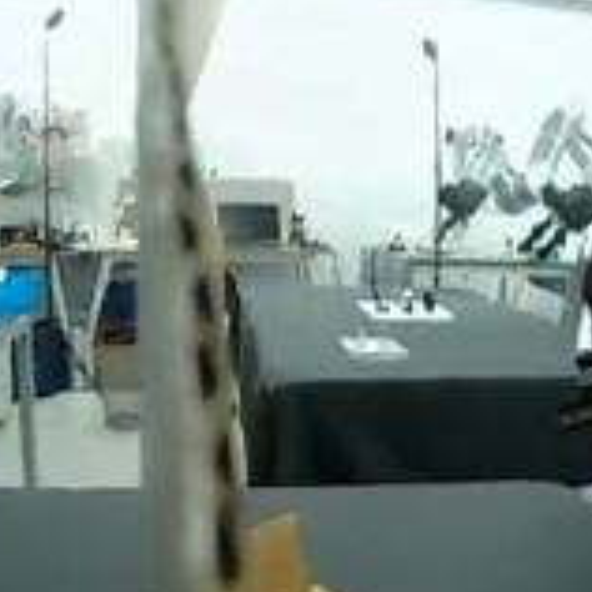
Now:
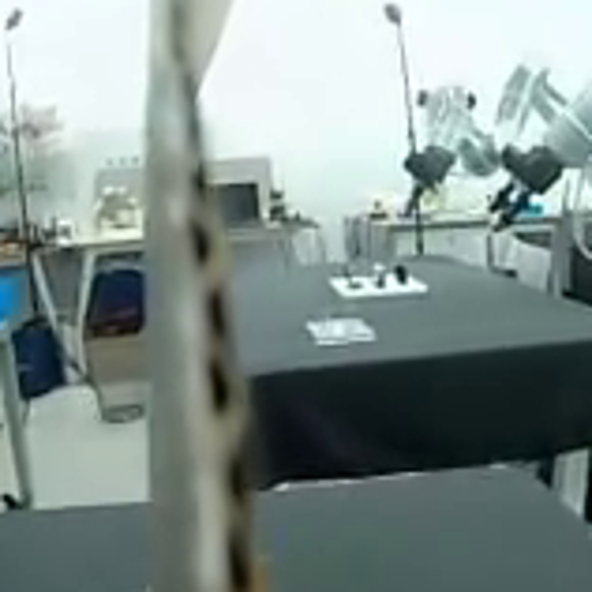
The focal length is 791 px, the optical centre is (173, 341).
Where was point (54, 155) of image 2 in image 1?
[79, 159]
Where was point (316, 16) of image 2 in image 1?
[354, 46]
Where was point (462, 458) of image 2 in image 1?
[480, 476]
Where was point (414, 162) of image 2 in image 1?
[447, 194]
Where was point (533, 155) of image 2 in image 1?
[574, 193]
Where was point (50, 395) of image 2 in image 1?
[56, 396]
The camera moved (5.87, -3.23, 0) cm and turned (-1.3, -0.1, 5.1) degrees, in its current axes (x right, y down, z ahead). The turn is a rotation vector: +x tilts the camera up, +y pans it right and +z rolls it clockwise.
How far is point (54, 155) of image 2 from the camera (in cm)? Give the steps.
Match in image 1: (79, 159)
Lens distortion: small
Without the rotation = (79, 159) rotated by (1.3, 0.1, -5.1) degrees = (63, 149)
Disparity in x = 63 − 54 = 9 px, too small to triangulate
Estimated depth ≈ 470.1 cm
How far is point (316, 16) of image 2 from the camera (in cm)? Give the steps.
Match in image 1: (354, 46)
Lens distortion: too large to triangulate
Estimated depth ≈ 446.5 cm
